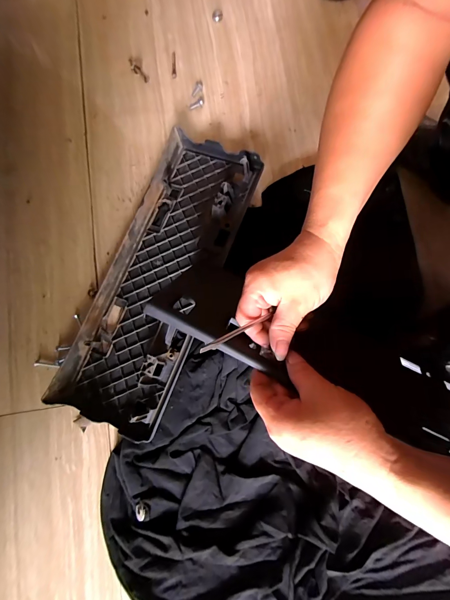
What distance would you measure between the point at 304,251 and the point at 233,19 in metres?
0.605

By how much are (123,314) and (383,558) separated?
0.510 meters

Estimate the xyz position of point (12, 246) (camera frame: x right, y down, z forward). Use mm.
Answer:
(-356, -90, 483)

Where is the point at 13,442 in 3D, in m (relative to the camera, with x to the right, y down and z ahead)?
(-0.316, 0.214, 0.432)

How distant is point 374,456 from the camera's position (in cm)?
20.4

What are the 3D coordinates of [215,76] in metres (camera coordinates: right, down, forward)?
(-0.018, -0.424, 0.548)

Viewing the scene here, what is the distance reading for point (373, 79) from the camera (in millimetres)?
247

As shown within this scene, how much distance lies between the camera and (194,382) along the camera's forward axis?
0.410 m

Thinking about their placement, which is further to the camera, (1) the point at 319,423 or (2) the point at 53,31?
(2) the point at 53,31

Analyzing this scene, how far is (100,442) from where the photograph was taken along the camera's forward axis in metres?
0.432

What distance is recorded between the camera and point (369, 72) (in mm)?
247

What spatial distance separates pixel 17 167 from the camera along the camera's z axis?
507 millimetres

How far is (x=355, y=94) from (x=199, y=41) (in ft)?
1.556

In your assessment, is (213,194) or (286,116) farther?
(286,116)

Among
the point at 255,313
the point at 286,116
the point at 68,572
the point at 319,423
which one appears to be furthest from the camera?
the point at 286,116

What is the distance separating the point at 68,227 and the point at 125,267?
0.130 m

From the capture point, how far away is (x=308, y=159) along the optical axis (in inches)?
20.50

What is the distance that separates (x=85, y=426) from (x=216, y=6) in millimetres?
814

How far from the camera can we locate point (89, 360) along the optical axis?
44.6cm

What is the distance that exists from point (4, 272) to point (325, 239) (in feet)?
1.661

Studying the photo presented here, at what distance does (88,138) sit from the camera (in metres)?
0.520

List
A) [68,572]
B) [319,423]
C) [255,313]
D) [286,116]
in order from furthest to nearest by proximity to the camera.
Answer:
[286,116] → [68,572] → [255,313] → [319,423]

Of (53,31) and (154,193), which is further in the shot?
(53,31)
